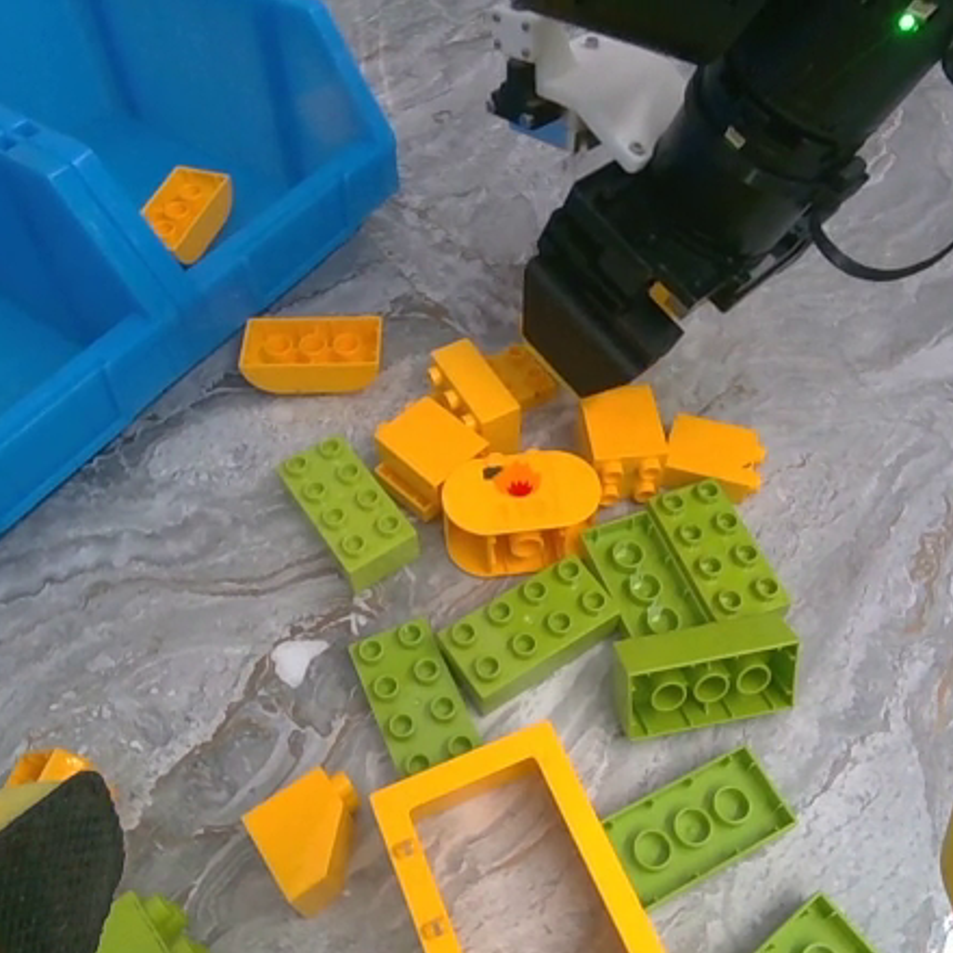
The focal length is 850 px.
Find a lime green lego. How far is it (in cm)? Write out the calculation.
Position in the image: (406, 679)
Edge pixels: (373, 713), (453, 679)
Span in pixels = √((453 - 373)² + (713 - 679)²) = 87 px
Real span ≈ 3.1 cm
Distance = focal length × real span / span in pixels = 850 × 3.1 / 87 = 30.3 cm
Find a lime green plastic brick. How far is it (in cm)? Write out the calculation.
Position in the image: (373, 542)
Edge pixels: (318, 531), (382, 489)
Span in pixels = √((382 - 318)² + (531 - 489)²) = 77 px
Real span ≈ 3.1 cm
Distance = focal length × real span / span in pixels = 850 × 3.1 / 77 = 34.2 cm
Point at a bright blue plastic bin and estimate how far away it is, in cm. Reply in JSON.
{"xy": [3, 310], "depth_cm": 43.1}
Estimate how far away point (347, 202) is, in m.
0.426
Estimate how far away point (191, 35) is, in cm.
44.7
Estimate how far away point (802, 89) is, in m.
0.246
